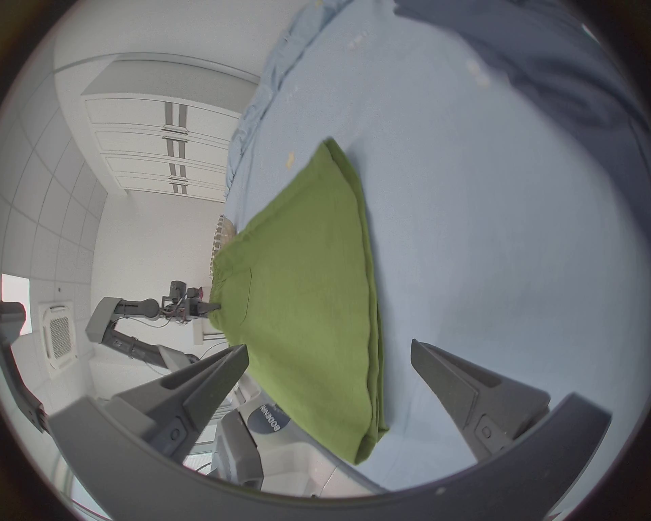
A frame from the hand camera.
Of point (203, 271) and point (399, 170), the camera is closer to point (399, 170).
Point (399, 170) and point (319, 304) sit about 5.2 inches from each other.
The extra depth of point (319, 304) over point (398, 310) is 2.0 inches.
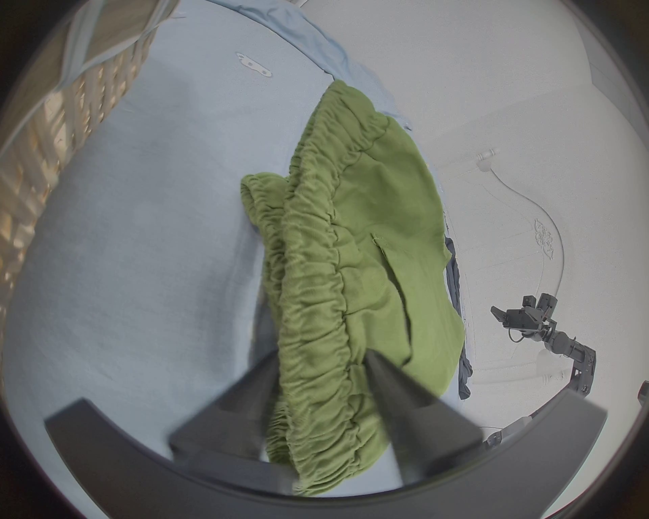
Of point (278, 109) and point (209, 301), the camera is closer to point (209, 301).
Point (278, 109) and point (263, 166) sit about 3.3 inches from each other.
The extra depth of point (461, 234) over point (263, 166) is 31.5 inches.
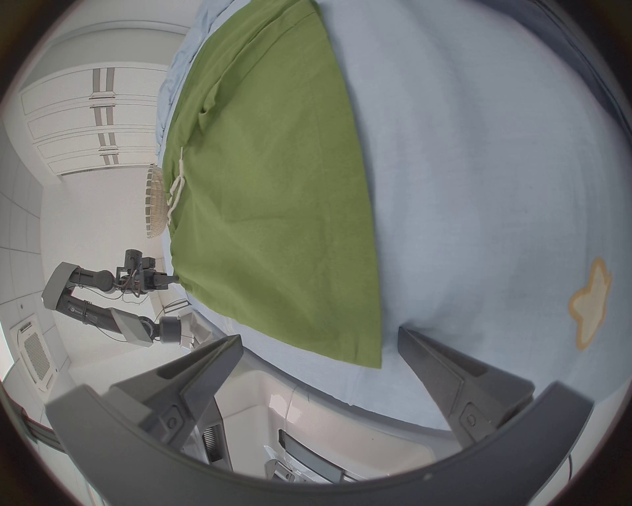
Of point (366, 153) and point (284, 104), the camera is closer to point (366, 153).
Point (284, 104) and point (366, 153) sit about 3.1 inches from each other.
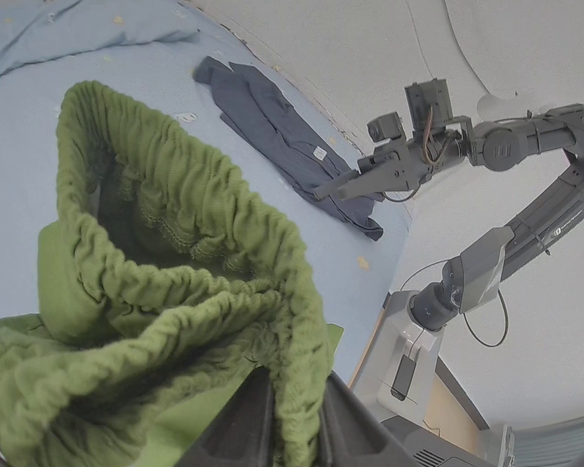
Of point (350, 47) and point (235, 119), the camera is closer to point (235, 119).
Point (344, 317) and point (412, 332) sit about 6.1 inches from each other.
